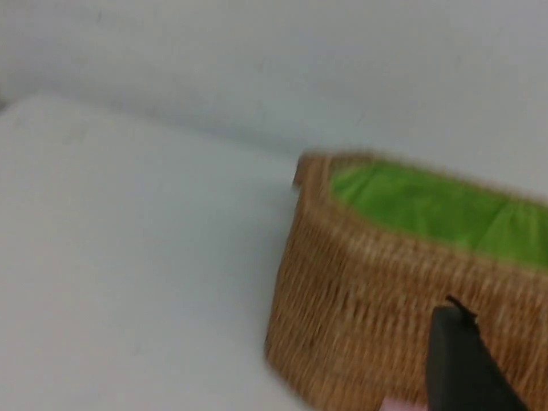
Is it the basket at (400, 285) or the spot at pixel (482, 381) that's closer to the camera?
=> the spot at pixel (482, 381)
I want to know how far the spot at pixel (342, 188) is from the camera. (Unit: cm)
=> 44.8 centimeters
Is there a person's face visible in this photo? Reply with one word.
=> No
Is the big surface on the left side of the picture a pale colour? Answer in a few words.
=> Yes, it's pale.
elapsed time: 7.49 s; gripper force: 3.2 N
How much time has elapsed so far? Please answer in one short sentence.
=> The elapsed time is 7.49 s.
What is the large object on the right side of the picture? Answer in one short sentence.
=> It is a brown woven basket with a green lining.
